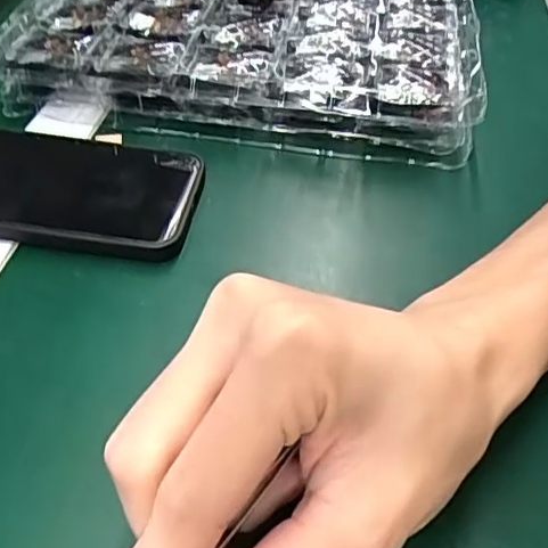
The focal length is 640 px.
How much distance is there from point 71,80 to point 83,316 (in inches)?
6.69

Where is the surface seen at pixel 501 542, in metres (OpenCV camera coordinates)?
(0.077, 0.091, 0.219)

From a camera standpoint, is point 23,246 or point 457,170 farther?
point 457,170

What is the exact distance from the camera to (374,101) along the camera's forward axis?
1.144 feet

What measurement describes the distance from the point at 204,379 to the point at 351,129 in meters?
0.23

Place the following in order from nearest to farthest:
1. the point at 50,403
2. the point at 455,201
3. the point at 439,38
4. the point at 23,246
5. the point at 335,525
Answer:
the point at 335,525, the point at 50,403, the point at 23,246, the point at 455,201, the point at 439,38

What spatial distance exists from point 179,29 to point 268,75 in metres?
0.08

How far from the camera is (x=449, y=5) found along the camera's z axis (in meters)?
0.44

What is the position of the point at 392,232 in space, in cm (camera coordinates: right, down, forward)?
(6.0, -2.1, 32.7)

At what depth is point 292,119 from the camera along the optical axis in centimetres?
36.8

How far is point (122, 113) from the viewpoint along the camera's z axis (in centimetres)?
38.5

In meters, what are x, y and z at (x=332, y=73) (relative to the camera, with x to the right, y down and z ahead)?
(0.033, -0.116, 0.371)

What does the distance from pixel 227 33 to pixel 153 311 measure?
21.2 cm

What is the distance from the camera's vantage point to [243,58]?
38.0 centimetres

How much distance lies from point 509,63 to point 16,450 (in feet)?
1.34

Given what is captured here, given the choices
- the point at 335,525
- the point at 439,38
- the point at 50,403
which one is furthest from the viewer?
the point at 439,38

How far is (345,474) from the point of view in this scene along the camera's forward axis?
173 millimetres

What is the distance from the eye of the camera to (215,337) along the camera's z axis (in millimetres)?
178

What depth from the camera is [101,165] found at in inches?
13.44

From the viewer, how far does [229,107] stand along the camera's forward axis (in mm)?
372

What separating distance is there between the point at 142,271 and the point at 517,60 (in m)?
0.33

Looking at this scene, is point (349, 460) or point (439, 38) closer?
point (349, 460)

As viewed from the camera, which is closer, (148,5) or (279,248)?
(279,248)
